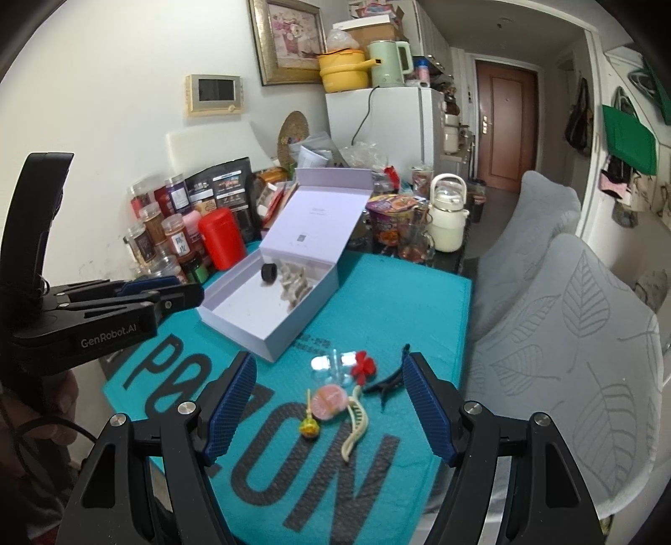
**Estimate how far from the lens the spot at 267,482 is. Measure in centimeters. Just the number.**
25.7

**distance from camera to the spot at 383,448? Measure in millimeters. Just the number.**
283

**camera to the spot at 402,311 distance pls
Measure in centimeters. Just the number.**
46.8

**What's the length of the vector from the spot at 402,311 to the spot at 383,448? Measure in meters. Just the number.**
0.256

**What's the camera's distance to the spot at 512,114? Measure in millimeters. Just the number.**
2308

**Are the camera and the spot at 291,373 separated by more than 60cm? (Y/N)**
N

